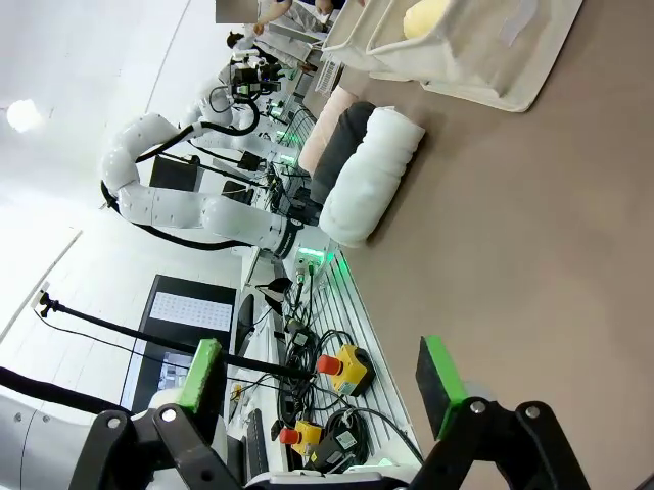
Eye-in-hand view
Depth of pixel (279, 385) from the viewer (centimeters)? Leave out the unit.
110.1
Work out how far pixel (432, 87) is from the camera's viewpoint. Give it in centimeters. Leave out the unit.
51.0
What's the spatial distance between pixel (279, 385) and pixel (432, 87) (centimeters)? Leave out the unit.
94.7
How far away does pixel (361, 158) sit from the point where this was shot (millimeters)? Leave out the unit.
515
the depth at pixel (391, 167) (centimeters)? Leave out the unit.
49.8
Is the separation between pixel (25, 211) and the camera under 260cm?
No.
